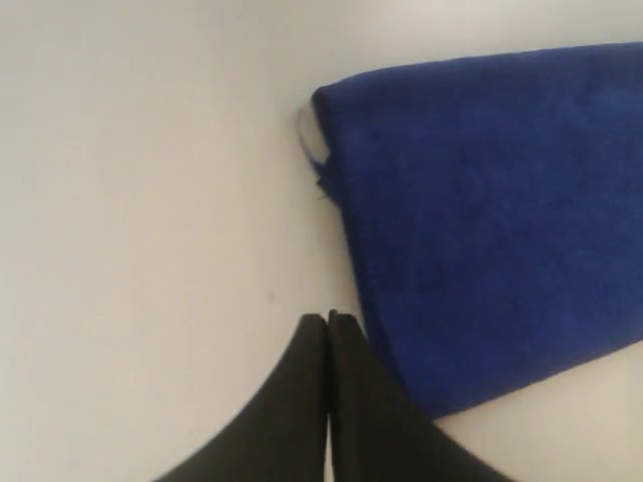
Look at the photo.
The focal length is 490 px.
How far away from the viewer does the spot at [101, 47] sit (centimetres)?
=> 23.6
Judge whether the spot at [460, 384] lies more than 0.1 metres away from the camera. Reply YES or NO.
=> YES
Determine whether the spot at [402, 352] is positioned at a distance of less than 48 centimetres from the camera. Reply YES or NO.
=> YES
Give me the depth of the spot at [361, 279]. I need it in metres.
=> 0.259
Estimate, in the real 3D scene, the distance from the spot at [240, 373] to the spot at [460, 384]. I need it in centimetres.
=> 11.6
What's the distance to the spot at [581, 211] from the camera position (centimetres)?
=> 31.0
